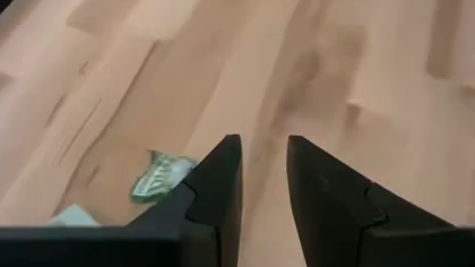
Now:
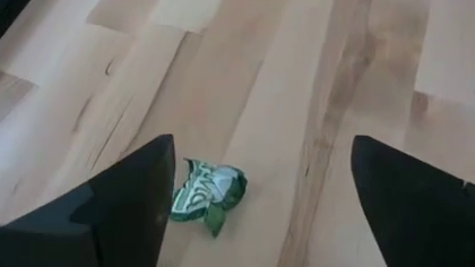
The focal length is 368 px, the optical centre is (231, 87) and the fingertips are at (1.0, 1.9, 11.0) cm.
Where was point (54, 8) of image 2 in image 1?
[36, 9]
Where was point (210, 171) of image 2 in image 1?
[170, 162]
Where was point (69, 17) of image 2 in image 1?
[49, 19]
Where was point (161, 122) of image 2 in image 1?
[128, 120]
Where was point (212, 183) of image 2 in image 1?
[170, 172]
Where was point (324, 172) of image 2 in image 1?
[267, 169]
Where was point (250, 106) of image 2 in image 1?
[209, 109]
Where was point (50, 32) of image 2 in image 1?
[30, 31]
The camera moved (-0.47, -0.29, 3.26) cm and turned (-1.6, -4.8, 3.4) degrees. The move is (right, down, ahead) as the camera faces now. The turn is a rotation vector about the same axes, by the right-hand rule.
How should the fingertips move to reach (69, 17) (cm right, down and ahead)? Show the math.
In image 1: (49, 19)
Lens distortion: small
Corrected for the turn = (49, 19) rotated by (1.6, 4.8, -3.4) degrees = (81, 21)
Parallax in x = 81 − 69 = 12 px
Pixels from centre = 81 − 231 = -150 px
Depth = (focal length × move right − pixels from centre × move ahead) / parallax = (368 × (-0.47) − (-150) × 3.26) / 12 = (-172.96 − (-489)) / 12 = 316.04 / 12 = 26.3 cm
Right of the camera = (x − centre x) × depth / focal length = (69 − 231) × 26.3 / 368 = -11.6 cm
Down from the camera = (y − centre y) × depth / focal length = (17 − 87) × 26.3 / 368 = -5.0 cm
From the fingertips = (right, down, depth) − fingertips = (-11.6, -5.0, 26.3) − (1.0, 1.9, 11.0) = (-12.6, -6.9, 15.3) cm
Between the fingers? no
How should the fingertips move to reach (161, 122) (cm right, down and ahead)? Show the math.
In image 1: (128, 120)
Lens distortion: small
Corrected for the turn = (128, 120) rotated by (1.6, 4.8, -3.4) degrees = (163, 114)
Parallax in y = 114 − 122 = -8 px, too small to triangulate
Depth ≈ 21.9 cm
Right of the camera = (x − centre x) × depth / focal length = (161 − 231) × 21.9 / 368 = -4.2 cm
Down from the camera = (y − centre y) × depth / focal length = (122 − 87) × 21.9 / 368 = 2.1 cm
From the fingertips = (right, down, depth) − fingertips = (-4.2, 2.1, 21.9) − (1.0, 1.9, 11.0) = (-5.2, 0.2, 10.9) cm
Between the fingers? no
